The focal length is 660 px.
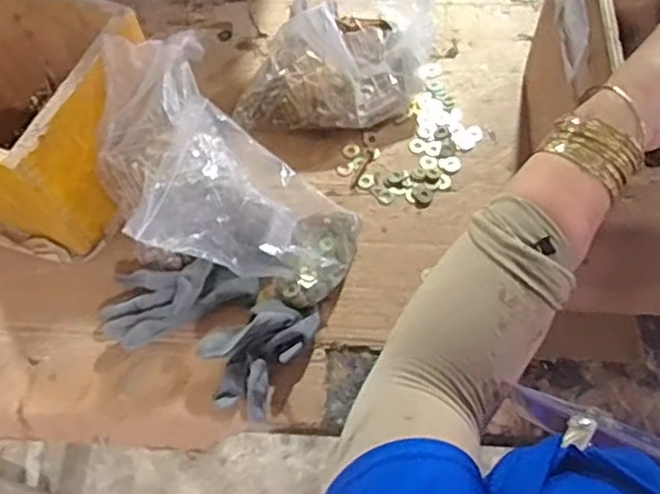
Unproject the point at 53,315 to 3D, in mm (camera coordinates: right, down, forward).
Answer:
(-301, 74, 721)

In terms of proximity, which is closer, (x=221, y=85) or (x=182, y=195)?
(x=182, y=195)

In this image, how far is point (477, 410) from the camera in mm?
356

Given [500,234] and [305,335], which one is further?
[305,335]

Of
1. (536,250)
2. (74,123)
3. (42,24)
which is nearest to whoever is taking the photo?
(536,250)

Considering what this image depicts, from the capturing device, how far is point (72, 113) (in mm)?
640

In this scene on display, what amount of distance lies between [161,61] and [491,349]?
50.7 centimetres

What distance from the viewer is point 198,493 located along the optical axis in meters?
1.420

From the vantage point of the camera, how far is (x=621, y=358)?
2.189 feet

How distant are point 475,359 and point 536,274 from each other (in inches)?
2.34

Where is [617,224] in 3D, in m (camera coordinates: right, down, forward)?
(0.224, -0.018, 0.520)

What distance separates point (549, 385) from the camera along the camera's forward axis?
662mm

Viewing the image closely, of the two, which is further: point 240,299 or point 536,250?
point 240,299

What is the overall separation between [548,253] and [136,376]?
46.3cm

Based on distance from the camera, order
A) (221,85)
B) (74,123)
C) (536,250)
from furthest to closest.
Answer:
(221,85)
(74,123)
(536,250)

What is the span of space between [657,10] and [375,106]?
1.054ft

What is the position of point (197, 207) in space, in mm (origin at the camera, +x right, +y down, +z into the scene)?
(-137, -41, 689)

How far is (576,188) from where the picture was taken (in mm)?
385

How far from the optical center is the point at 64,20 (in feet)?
2.327

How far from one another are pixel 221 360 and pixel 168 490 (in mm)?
868

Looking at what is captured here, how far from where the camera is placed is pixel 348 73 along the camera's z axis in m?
0.783

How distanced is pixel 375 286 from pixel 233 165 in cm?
19.8

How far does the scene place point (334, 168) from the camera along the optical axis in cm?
79.5
